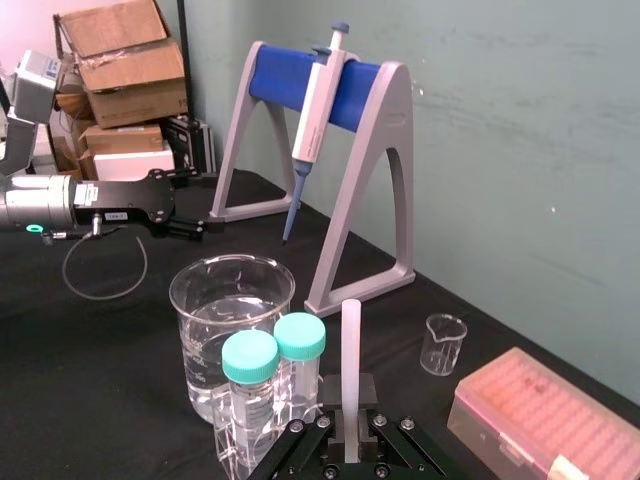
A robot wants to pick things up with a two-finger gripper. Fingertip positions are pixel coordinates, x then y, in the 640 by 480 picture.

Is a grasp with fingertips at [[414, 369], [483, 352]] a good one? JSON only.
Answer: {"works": true}

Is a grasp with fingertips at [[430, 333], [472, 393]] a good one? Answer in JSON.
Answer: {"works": false, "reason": "blocked"}

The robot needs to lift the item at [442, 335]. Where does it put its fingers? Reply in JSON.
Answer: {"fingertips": [[411, 338], [470, 358]]}

